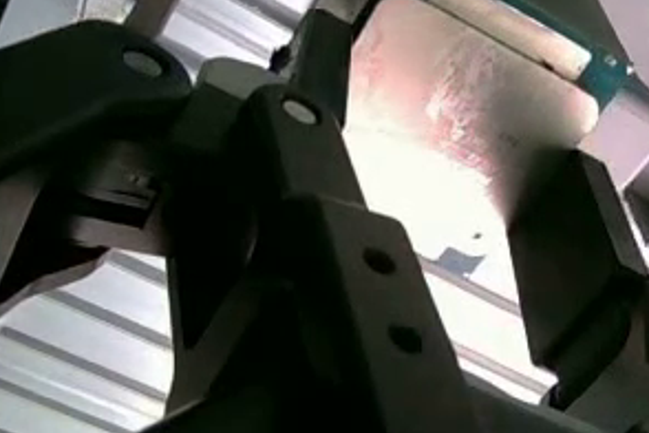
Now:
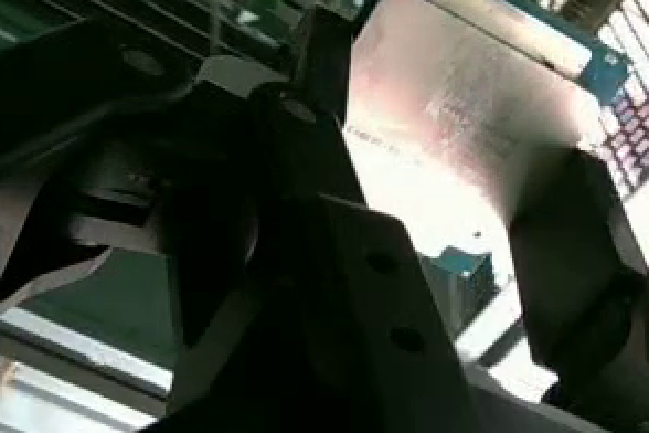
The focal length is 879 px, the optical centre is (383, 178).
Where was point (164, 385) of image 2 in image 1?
out of view
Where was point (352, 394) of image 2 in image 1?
on the gripper
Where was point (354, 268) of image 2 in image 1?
on the gripper
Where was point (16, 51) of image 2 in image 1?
on the gripper
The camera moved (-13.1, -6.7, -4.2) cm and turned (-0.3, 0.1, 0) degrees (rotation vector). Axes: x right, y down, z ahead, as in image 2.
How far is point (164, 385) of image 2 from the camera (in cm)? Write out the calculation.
In image 1: out of view, so can't triangulate
Depth by eye ≈ 49.2 cm
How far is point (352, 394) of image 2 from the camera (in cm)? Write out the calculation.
In image 1: it moves with the camera, so can't triangulate
Depth by eye ≈ 7.5 cm
